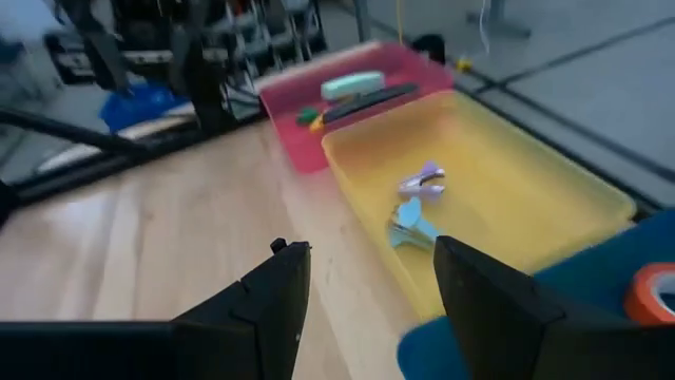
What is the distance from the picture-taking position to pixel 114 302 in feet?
1.225

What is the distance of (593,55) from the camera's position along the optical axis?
7.099 feet

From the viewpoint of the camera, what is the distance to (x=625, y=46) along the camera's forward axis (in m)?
2.165

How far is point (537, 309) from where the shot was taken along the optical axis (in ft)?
0.198

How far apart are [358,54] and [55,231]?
1.777 feet

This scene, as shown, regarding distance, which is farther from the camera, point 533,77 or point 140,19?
point 533,77

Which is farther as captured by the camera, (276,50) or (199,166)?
(276,50)

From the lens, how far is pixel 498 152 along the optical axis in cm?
39.0

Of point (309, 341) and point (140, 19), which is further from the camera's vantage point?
point (140, 19)

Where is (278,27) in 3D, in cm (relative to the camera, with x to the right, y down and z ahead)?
(-36.8, -100.4, 207.7)

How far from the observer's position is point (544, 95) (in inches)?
76.31

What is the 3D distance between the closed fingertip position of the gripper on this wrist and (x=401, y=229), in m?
0.241

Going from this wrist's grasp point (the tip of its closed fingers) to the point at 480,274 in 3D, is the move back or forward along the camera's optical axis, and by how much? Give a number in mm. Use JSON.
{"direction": "back", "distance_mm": 33}

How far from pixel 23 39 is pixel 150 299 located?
507.2cm

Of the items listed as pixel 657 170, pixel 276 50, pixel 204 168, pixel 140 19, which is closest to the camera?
pixel 140 19

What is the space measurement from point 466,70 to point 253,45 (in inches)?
56.17

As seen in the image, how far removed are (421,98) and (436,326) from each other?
0.974 feet

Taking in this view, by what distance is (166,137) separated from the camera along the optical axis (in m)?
0.585

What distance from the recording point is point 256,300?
6.5 cm

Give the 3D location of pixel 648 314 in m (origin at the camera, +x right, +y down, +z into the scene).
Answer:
(0.221, 0.087, 0.241)

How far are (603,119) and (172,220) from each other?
79.34 inches

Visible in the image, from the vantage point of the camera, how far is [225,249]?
15.77 inches

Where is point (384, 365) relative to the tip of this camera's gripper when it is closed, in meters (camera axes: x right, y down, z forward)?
(0.026, 0.120, 0.161)

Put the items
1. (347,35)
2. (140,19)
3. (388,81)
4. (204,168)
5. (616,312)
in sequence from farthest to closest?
1. (347,35)
2. (388,81)
3. (204,168)
4. (140,19)
5. (616,312)

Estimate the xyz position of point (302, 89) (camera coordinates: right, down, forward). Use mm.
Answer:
(-63, -176, 583)

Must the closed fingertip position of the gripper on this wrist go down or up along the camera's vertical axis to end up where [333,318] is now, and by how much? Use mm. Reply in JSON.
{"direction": "down", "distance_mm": 96}

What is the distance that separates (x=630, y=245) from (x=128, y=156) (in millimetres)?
662
